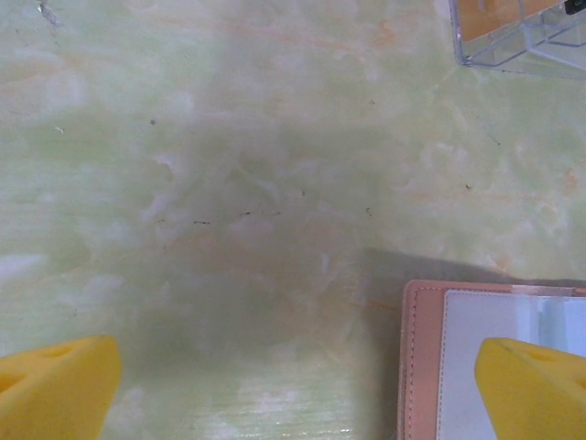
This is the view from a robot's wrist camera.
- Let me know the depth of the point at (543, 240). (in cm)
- 18 centimetres.
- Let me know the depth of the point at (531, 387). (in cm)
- 7 centimetres.
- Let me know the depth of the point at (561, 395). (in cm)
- 6 centimetres.
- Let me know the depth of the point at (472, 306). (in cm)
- 15 centimetres.
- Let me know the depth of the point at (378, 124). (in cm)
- 16 centimetres.
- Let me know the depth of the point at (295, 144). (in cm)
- 14 centimetres.
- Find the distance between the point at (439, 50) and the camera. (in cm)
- 17 centimetres.
